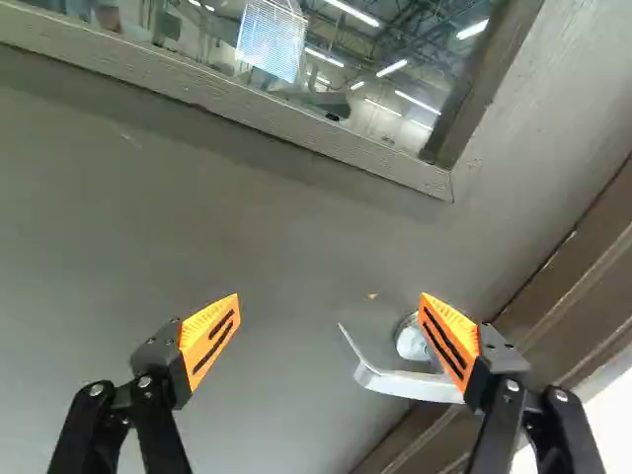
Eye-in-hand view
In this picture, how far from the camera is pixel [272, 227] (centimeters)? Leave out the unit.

19.5

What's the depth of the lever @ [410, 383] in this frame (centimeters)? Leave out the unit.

20.0

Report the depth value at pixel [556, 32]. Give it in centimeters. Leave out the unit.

14.3

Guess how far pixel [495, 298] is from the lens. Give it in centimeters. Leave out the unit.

25.8

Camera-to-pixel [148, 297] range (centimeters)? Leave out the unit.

21.5

